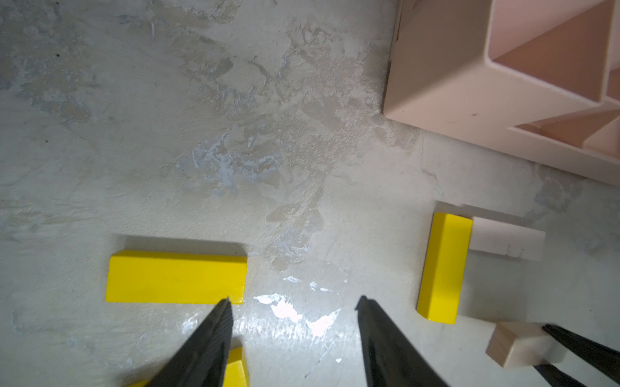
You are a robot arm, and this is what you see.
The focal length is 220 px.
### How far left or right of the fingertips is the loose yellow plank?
Taken left-right from the claw, the loose yellow plank is located 89 millimeters to the left.

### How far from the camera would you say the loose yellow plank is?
The scene depth at the loose yellow plank is 153 millimeters.

